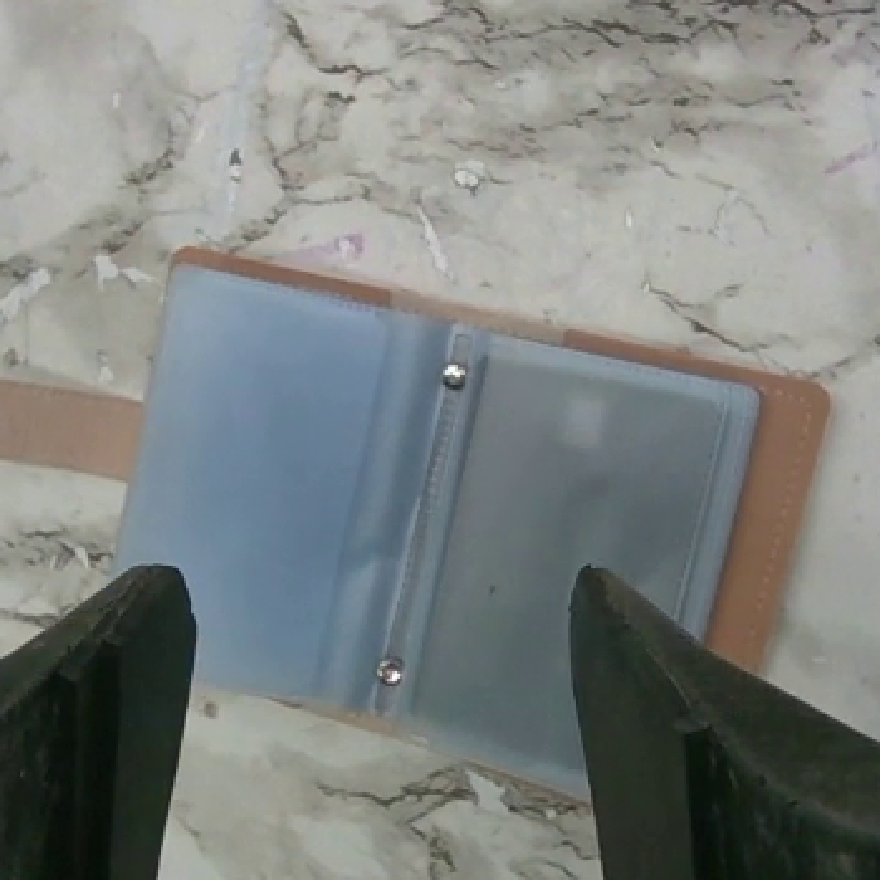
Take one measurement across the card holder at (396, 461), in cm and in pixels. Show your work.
True size: about 14.6 cm
Opposite edges: (134, 472), (713, 599)
Apparent size = sqrt((713 - 134)^2 + (599 - 472)^2) = 593 px
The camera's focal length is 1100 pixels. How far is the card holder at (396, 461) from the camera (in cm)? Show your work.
Distance = focal length * true size / apparent size = 1100 * 14.6 / 593 = 27.1 cm
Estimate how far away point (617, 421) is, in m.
0.23
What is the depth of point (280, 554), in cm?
26.1
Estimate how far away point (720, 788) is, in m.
0.08
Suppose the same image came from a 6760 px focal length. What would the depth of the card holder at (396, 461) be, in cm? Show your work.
Distance = focal length * true size / apparent size = 6760 * 14.6 / 593 = 166.4 cm
